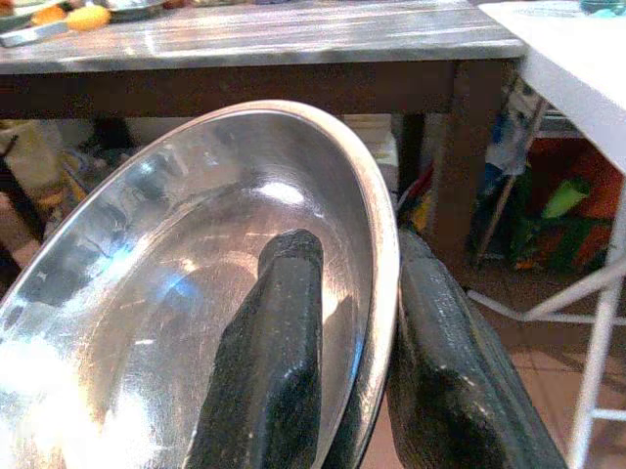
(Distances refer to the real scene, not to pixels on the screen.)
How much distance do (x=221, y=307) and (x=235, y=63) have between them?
0.405 m

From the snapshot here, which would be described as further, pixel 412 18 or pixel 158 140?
pixel 412 18

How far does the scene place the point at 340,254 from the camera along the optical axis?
126 mm

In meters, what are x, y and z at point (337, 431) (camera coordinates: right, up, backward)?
(0.004, -0.034, -0.066)

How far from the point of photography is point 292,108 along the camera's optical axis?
0.425ft

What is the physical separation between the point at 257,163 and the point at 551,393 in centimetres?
93.7

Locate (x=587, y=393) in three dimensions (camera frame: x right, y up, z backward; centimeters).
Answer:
(48.8, -29.4, -70.6)

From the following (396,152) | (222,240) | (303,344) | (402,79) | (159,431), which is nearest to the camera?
(303,344)

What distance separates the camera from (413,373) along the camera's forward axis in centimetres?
6.3

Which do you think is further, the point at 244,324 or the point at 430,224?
the point at 430,224

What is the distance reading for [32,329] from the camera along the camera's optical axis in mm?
166

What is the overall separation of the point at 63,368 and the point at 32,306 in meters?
0.032

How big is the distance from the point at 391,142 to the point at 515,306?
0.525m

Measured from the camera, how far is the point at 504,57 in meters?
0.453

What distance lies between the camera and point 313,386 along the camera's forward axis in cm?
6.2

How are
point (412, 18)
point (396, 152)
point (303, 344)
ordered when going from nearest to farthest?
point (303, 344) < point (412, 18) < point (396, 152)

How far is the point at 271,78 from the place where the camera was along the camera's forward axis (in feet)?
1.629

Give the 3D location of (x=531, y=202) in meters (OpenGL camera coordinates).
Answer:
(0.519, 0.063, -0.943)

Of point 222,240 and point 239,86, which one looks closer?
point 222,240

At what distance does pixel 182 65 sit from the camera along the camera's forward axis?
19.32 inches

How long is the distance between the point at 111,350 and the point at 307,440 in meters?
0.132

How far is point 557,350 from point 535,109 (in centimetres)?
56.5

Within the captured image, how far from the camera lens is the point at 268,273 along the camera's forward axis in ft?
0.251
